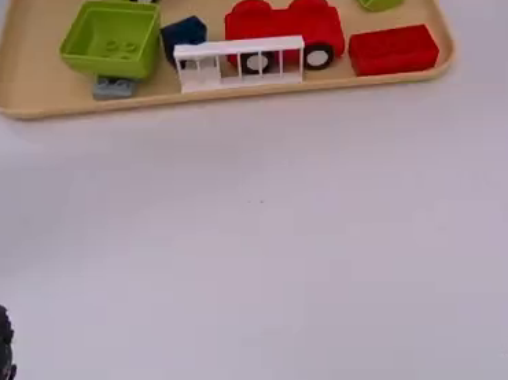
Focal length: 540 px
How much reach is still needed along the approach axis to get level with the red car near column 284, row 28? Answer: 354 millimeters
